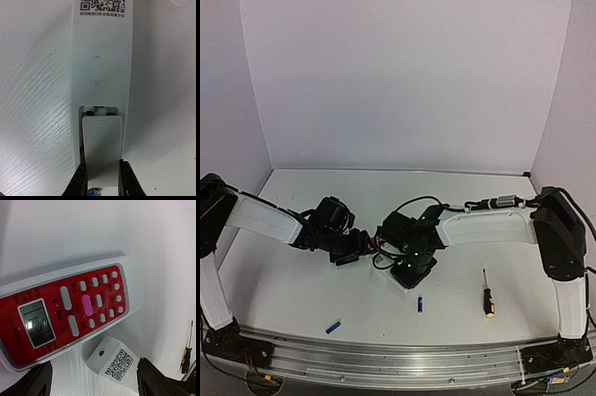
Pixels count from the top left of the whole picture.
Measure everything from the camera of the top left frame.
| farther from lens, the surface at (18, 165) or the battery cover at pixel (101, 143) | the surface at (18, 165) |
| farther from lens, the surface at (124, 88) or the surface at (195, 184) | the surface at (195, 184) |
| farther from lens, the surface at (173, 30) or the surface at (36, 147) | the surface at (36, 147) |
| viewer distance to the white remote control at pixel (101, 53) | 0.075 metres |
| camera-to-surface at (88, 156) distance | 0.089 metres |
| the surface at (153, 49) depth value | 0.093 metres |
